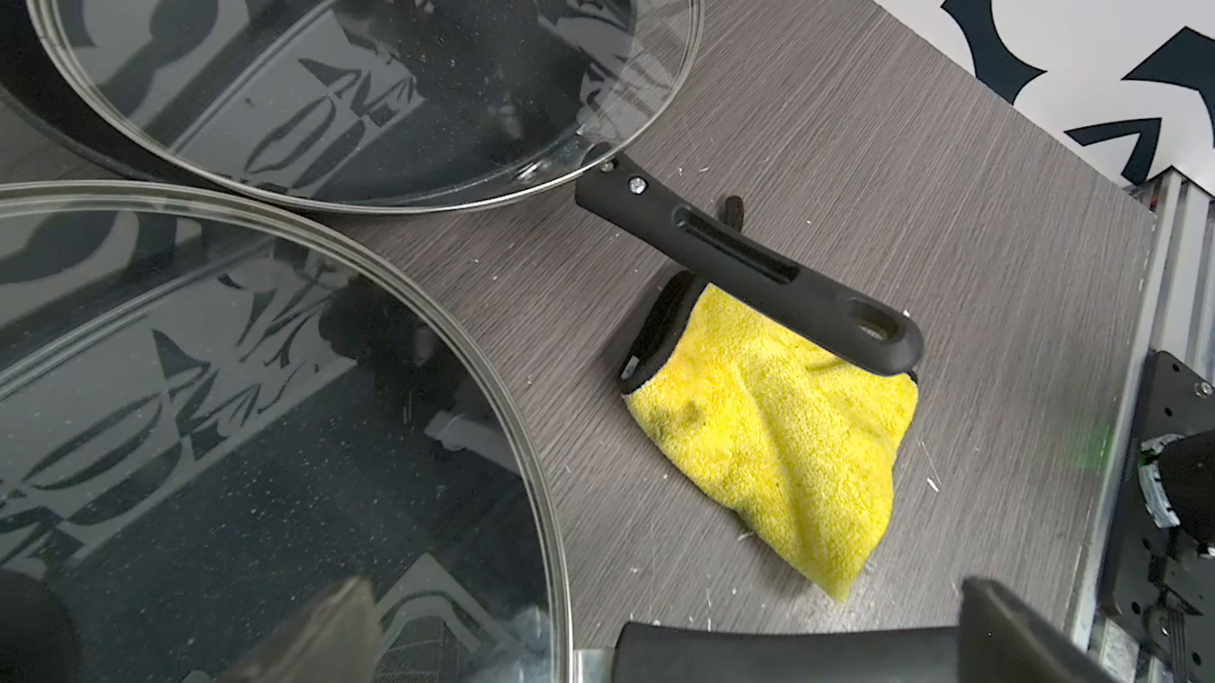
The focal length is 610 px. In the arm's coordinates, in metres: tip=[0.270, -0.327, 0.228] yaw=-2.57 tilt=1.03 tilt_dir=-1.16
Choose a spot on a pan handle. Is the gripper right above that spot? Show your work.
Pan handle: pixel (746, 268)
Where the gripper would land: (557, 645)
Gap right in the picture ≈ 0.063 m
Gap up in the picture ≈ 0.124 m
Picture right, in the arm's axes = (cos(yaw), sin(yaw)) = (cos(-2.57), sin(-2.57)) = (-0.841, -0.541)
Picture up, in the arm's axes = (-sin(yaw), cos(yaw)) = (0.541, -0.841)
Move = gap right × picture right + gap up × picture up = 0.063 × (-0.841, -0.541) + 0.124 × (0.541, -0.841) = (0.014, -0.138) m
New position = tip + move = (0.270, -0.327) + (0.014, -0.138) = (0.284, -0.465) m
Length of the move = √(0.014² + (-0.138)²) = 0.139 m
Lined up (within 0.02 m)? 0.139 ≥ 0.02, so no
